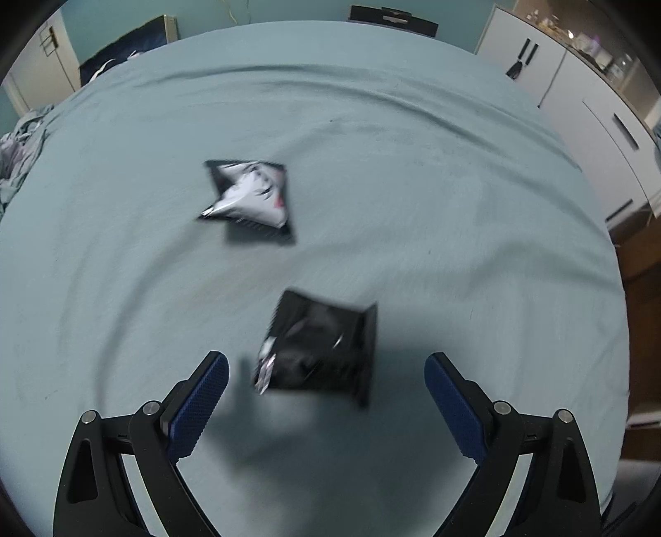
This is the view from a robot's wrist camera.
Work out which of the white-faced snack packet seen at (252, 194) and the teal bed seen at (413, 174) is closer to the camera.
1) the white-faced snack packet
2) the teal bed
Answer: 1) the white-faced snack packet
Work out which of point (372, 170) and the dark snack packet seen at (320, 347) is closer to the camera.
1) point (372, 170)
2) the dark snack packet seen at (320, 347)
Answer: 2) the dark snack packet seen at (320, 347)
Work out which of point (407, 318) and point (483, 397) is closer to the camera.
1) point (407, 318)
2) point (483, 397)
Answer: 2) point (483, 397)
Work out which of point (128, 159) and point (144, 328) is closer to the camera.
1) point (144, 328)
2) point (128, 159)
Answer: 1) point (144, 328)
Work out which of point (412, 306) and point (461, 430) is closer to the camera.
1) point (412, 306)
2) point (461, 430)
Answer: 2) point (461, 430)
